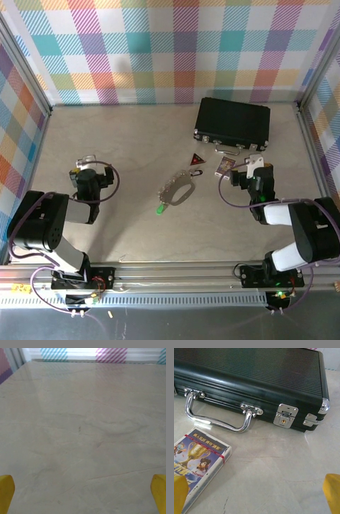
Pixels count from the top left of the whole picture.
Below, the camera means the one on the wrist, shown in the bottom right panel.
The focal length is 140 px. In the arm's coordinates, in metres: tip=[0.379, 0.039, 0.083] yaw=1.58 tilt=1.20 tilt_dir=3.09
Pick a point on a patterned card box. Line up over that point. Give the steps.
Patterned card box: at (189, 462)
Where the gripper would land: (246, 507)
Offset right in the image ~ -0.068 m
Offset up in the image ~ 0.039 m
Image right, in the arm's axes = (cos(yaw), sin(yaw)) = (cos(1.58), sin(1.58)) = (-0.009, 1.000)
Image up, in the arm's axes = (-sin(yaw), cos(yaw)) = (-1.000, -0.009)
Move = offset right * image right + offset up * image up = -0.068 * (-0.009, 1.000) + 0.039 * (-1.000, -0.009) = (-0.038, -0.068) m
Target = tip + move = (0.379, 0.039) + (-0.038, -0.068) = (0.341, -0.029) m
Length of the move = sqrt((-0.038)**2 + (-0.068)**2) = 0.078 m
Lined up already (within 0.02 m)? 0.078 >= 0.02, so no
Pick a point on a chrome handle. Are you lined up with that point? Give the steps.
Chrome handle: at (214, 420)
Where the gripper would land: (246, 507)
Offset right in the image ~ -0.054 m
Offset up in the image ~ 0.113 m
Image right, in the arm's axes = (cos(yaw), sin(yaw)) = (cos(1.58), sin(1.58)) = (-0.009, 1.000)
Image up, in the arm's axes = (-sin(yaw), cos(yaw)) = (-1.000, -0.009)
Move = offset right * image right + offset up * image up = -0.054 * (-0.009, 1.000) + 0.113 * (-1.000, -0.009) = (-0.113, -0.055) m
Target = tip + move = (0.379, 0.039) + (-0.113, -0.055) = (0.266, -0.016) m
Length of the move = sqrt((-0.113)**2 + (-0.055)**2) = 0.126 m
Lined up (within 0.02 m)? 0.126 >= 0.02, so no
